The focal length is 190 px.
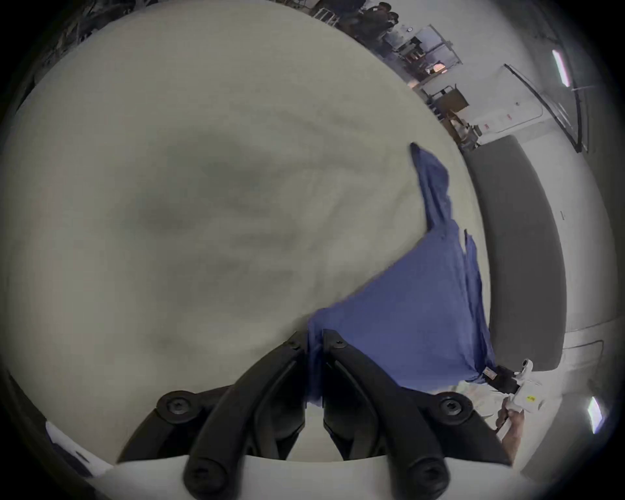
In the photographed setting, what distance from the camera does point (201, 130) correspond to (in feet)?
0.425

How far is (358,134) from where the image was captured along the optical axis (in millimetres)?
245

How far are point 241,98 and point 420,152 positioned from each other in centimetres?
43.2

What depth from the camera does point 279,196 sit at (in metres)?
0.171

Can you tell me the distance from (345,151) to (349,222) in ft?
0.321

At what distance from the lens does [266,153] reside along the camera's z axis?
0.160 meters

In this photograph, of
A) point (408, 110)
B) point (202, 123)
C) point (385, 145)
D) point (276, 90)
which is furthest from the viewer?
point (408, 110)

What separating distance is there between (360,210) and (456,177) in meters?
0.713

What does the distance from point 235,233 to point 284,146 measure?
0.104 metres

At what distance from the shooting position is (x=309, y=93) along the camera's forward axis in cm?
21.2

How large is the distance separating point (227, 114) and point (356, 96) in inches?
11.02

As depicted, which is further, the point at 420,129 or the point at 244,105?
the point at 420,129

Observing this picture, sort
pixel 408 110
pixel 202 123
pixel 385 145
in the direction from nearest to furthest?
pixel 202 123, pixel 385 145, pixel 408 110

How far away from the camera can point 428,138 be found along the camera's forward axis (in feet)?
1.588

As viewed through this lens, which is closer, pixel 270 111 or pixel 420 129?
pixel 270 111

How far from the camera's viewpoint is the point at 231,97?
0.487ft

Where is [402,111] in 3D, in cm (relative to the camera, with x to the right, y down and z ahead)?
(27.0, -41.7, 41.1)

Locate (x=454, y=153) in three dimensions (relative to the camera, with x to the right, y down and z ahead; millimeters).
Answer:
(822, -566, 769)

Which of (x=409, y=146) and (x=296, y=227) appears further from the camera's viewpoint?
(x=409, y=146)

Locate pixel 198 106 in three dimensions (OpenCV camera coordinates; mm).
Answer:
(-118, -149, 128)

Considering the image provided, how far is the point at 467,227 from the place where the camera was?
0.534 m

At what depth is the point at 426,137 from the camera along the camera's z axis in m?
0.467

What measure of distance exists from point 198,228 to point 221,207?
26mm
